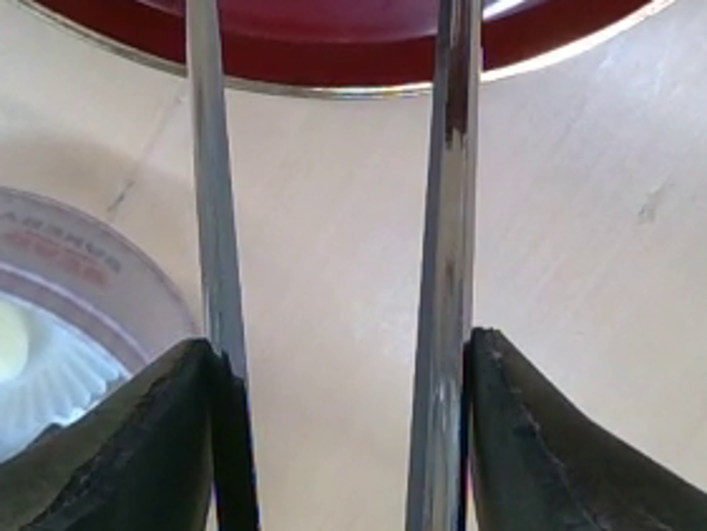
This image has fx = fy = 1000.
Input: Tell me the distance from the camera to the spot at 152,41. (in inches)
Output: about 9.9 inches
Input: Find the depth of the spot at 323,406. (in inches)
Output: about 12.4 inches
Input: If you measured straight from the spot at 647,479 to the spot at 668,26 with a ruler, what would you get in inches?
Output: about 8.7 inches
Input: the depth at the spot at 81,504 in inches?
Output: about 3.4 inches
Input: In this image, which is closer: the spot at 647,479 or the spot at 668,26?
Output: the spot at 647,479
